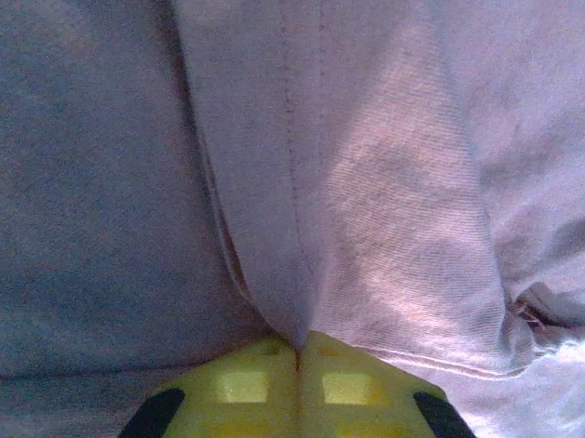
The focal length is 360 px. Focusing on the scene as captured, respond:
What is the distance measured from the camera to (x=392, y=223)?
3.64 inches

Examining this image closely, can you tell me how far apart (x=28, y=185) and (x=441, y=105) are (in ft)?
0.275

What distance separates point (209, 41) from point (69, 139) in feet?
0.096

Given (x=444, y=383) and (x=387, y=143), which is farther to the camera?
(x=444, y=383)

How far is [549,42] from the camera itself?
0.100 m

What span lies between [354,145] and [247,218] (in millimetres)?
30

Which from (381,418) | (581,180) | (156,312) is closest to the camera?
(381,418)

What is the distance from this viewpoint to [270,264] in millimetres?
84

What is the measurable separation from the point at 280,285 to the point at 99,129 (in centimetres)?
5.0

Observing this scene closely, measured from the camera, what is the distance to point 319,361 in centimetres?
7.3

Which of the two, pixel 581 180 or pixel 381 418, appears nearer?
pixel 381 418

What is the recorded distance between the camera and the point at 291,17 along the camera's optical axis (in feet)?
0.226

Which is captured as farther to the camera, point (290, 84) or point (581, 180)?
point (581, 180)

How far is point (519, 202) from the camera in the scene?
0.385 feet

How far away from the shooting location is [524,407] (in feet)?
0.619

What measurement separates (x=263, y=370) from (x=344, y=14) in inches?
2.87

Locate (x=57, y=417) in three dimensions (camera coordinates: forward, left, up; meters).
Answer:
(0.073, 0.048, -0.041)

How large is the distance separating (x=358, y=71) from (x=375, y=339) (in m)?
0.074

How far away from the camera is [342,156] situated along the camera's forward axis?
86 millimetres

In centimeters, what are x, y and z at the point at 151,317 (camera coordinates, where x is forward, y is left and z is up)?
(7.9, 3.1, -2.2)

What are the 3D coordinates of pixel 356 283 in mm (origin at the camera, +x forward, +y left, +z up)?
(99, -17, -18)

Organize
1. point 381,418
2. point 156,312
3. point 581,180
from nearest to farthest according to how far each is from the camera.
point 381,418, point 156,312, point 581,180

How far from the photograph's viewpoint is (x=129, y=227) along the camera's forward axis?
71mm
